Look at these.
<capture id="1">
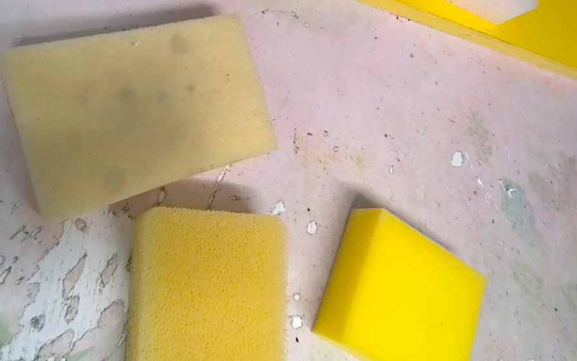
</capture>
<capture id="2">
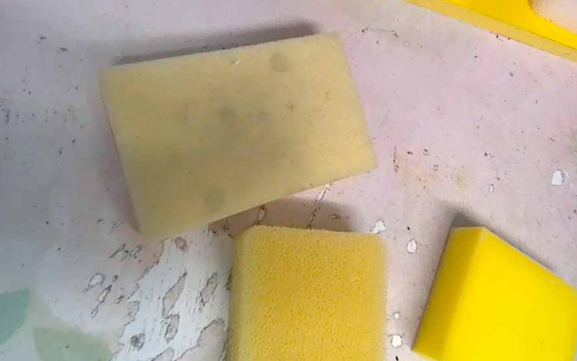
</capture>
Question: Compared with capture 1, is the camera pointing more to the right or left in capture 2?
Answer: Left

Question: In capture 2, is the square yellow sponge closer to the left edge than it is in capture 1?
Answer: No

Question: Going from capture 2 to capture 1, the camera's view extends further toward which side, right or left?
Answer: Right

